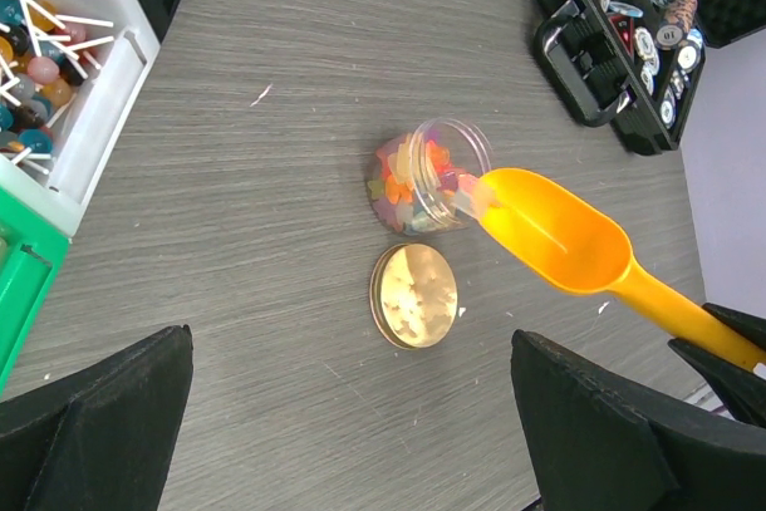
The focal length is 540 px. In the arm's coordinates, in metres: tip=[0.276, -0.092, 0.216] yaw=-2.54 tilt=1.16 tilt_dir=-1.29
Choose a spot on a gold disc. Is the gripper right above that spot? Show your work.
Gold disc: pixel (412, 280)
Going straight down, the gripper lands at: (144, 353)
Offset right in the picture ≈ 0.195 m
Offset up in the picture ≈ 0.059 m
Picture right, in the arm's axes = (cos(yaw), sin(yaw)) = (cos(-2.54), sin(-2.54)) = (-0.824, -0.566)
Picture up, in the arm's axes = (-sin(yaw), cos(yaw)) = (0.566, -0.824)
Move = offset right · picture right + offset up · picture up = 0.195 · (-0.824, -0.566) + 0.059 · (0.566, -0.824) = (-0.127, -0.159) m
Target = tip + move = (0.276, -0.092) + (-0.127, -0.159) = (0.149, -0.251) m
Length of the move = √((-0.127)² + (-0.159)²) = 0.203 m
Lined up (within 0.02 m)? 0.203 ≥ 0.02, so no
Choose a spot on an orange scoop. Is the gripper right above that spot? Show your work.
Orange scoop: pixel (568, 241)
Going straight down, the gripper lands at: (144, 353)
Offset right in the picture ≈ 0.249 m
Offset up in the picture ≈ 0.079 m
Picture right, in the arm's axes = (cos(yaw), sin(yaw)) = (cos(-2.54), sin(-2.54)) = (-0.824, -0.566)
Picture up, in the arm's axes = (-sin(yaw), cos(yaw)) = (0.566, -0.824)
Move = offset right · picture right + offset up · picture up = 0.249 · (-0.824, -0.566) + 0.079 · (0.566, -0.824) = (-0.160, -0.206) m
Target = tip + move = (0.276, -0.092) + (-0.160, -0.206) = (0.116, -0.298) m
Length of the move = √((-0.160)² + (-0.206)²) = 0.261 m
Lined up (within 0.02 m)? 0.261 ≥ 0.02, so no
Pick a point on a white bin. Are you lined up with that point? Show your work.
White bin: pixel (83, 142)
Going straight down, the gripper lands at: (144, 353)
Offset right in the picture ≈ -0.047 m
Offset up in the picture ≈ 0.101 m
Picture right, in the arm's axes = (cos(yaw), sin(yaw)) = (cos(-2.54), sin(-2.54)) = (-0.824, -0.566)
Picture up, in the arm's axes = (-sin(yaw), cos(yaw)) = (0.566, -0.824)
Move = offset right · picture right + offset up · picture up = -0.047 · (-0.824, -0.566) + 0.101 · (0.566, -0.824) = (0.096, -0.057) m
Target = tip + move = (0.276, -0.092) + (0.096, -0.057) = (0.372, -0.149) m
Length of the move = √(0.096² + (-0.057)²) = 0.112 m
Lined up (within 0.02 m)? 0.112 ≥ 0.02, so no
